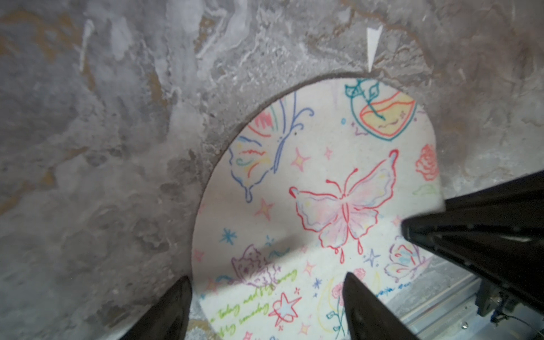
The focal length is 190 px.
(1) Hey, which is nearer the camera, the point at [351, 263] or the point at [376, 78]?
Solution: The point at [376, 78]
(2) Find the distance between the point at [136, 210] and the point at [468, 116].
Solution: 0.217 meters
(3) Please identify which of the point at [468, 116] and the point at [216, 276] is nearest the camera.
Solution: The point at [216, 276]
(4) Would you say the point at [136, 210] lies more than 0.1 meters from where the camera is? Reply YES or NO.
Solution: NO
(5) How far back from the lens is the point at [348, 229]?
Solution: 0.118 meters
(6) Let me know the depth of the point at [313, 70].
Solution: 0.088 meters
(7) Now find how far the point at [348, 229] is from the point at [216, 276].
Solution: 0.080 meters
